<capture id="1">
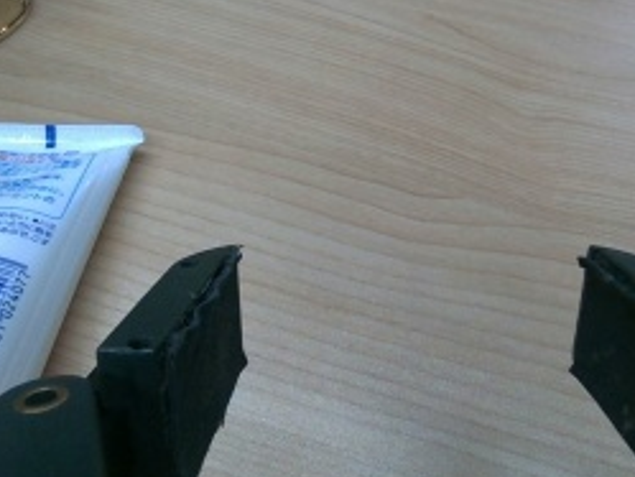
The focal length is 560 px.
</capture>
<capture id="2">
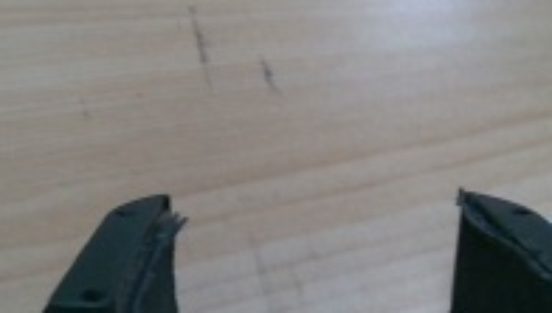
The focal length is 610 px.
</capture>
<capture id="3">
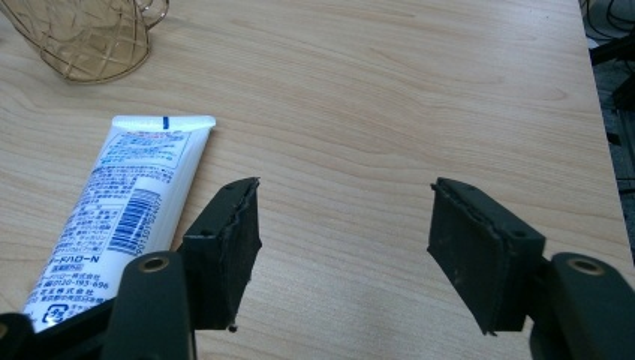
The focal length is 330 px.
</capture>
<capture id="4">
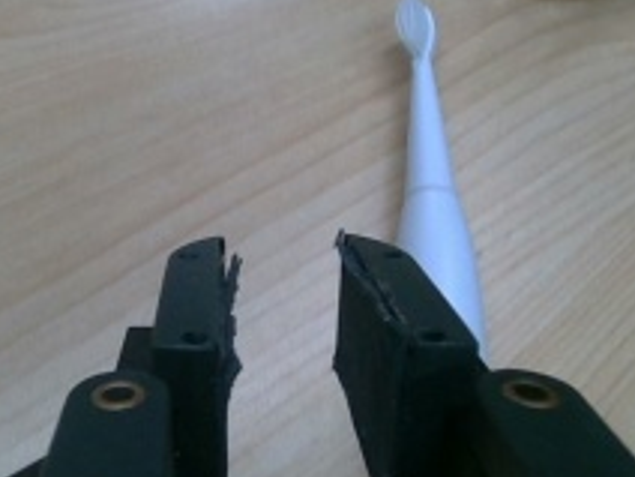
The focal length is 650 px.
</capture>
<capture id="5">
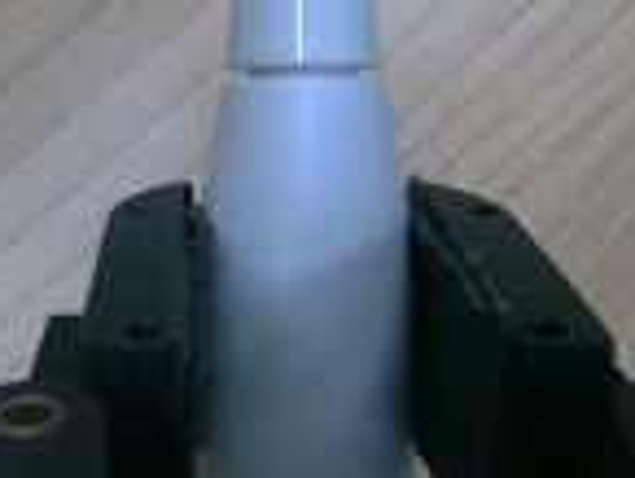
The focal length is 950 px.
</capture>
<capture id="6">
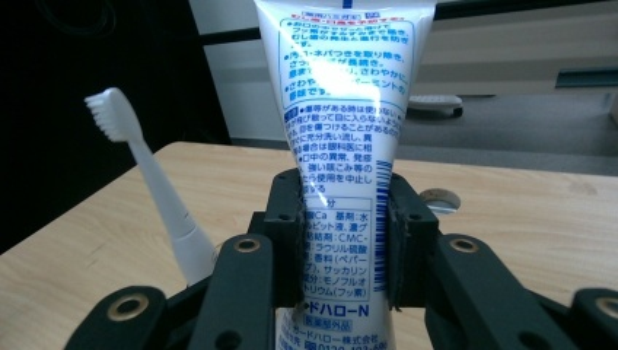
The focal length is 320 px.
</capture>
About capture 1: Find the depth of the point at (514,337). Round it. 6 inches.
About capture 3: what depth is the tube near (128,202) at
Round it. 6 inches.
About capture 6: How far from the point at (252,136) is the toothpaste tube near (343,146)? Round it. 67 inches.
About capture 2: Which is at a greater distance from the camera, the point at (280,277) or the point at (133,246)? The point at (280,277).
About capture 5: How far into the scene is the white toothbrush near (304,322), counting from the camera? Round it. 4 inches.
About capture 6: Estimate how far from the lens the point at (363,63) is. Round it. 3 inches.
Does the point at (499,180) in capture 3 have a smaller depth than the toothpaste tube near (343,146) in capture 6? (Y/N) N.
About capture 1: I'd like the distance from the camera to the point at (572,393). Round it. 6 inches.
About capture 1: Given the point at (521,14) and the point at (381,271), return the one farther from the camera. The point at (521,14).
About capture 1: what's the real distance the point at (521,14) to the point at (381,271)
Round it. 6 inches.
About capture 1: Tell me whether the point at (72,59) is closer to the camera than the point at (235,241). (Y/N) N.
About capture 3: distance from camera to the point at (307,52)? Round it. 10 inches.
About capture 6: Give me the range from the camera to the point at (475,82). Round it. 47 inches.
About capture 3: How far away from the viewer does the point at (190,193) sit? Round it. 7 inches.
